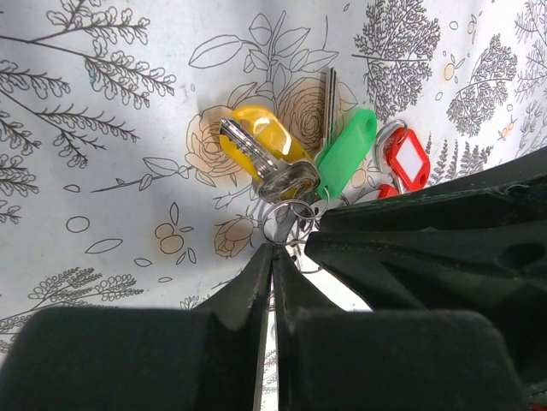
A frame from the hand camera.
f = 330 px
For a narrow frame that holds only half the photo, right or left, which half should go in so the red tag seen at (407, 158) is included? Right.
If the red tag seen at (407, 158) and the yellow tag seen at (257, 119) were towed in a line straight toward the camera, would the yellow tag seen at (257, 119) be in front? Yes.
